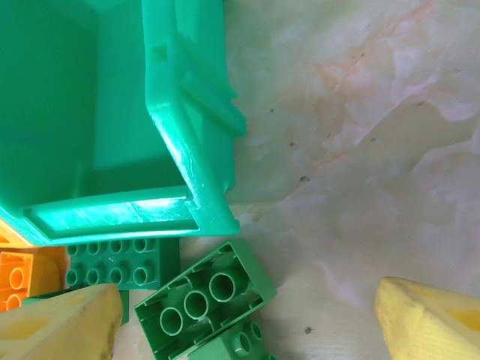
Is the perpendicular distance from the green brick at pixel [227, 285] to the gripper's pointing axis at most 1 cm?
no
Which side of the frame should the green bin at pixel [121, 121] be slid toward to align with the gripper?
right
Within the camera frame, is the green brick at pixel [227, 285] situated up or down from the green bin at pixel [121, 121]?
down
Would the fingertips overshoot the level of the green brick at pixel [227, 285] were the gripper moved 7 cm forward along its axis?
yes
